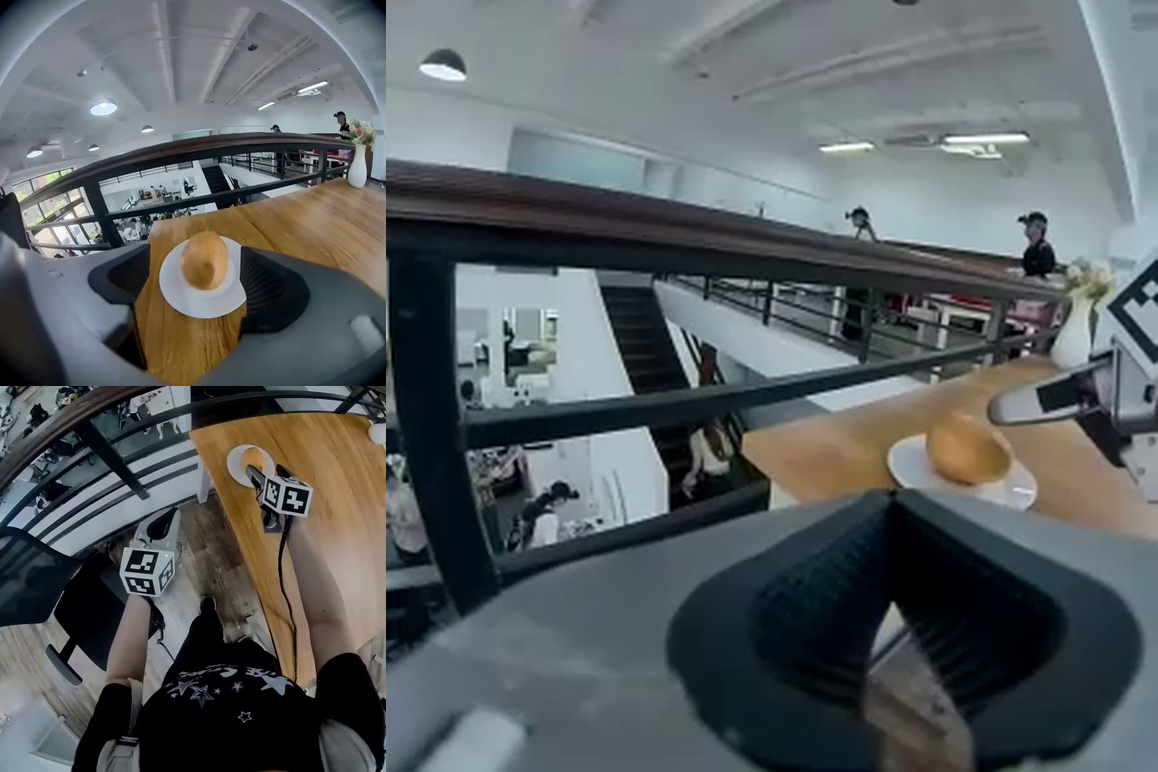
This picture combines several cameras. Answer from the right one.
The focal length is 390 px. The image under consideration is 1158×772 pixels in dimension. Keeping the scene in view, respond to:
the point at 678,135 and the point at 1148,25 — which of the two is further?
the point at 678,135

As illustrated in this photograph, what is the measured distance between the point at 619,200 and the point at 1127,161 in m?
4.022

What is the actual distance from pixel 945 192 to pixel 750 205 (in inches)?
128.98

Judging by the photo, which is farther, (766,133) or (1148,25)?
(766,133)

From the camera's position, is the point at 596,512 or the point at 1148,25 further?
the point at 596,512

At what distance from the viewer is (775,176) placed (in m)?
6.275

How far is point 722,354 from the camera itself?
514.2 cm

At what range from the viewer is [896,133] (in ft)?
15.839

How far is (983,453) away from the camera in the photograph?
33.7 cm

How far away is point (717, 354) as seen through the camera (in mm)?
5233

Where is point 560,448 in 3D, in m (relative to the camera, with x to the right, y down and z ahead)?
(-2.404, 0.762, 4.500)

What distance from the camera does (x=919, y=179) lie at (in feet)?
17.602

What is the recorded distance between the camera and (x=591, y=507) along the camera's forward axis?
13.130 feet

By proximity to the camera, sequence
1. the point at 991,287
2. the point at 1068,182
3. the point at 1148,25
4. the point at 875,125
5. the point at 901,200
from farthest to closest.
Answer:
the point at 901,200
the point at 875,125
the point at 1068,182
the point at 1148,25
the point at 991,287

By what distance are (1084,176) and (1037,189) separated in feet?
2.312

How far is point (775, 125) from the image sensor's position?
5988 millimetres

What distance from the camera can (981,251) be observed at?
16.166 feet

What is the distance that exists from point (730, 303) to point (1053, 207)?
4.672 m

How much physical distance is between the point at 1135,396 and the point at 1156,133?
5829 mm

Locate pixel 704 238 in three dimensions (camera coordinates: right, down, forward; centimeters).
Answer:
(-7.6, -15.3, 40.2)

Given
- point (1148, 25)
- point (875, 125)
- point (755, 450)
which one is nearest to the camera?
point (755, 450)

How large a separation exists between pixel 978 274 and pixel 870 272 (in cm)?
42.0

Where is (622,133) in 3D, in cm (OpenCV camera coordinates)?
(-244.0, -358.8, 507.1)
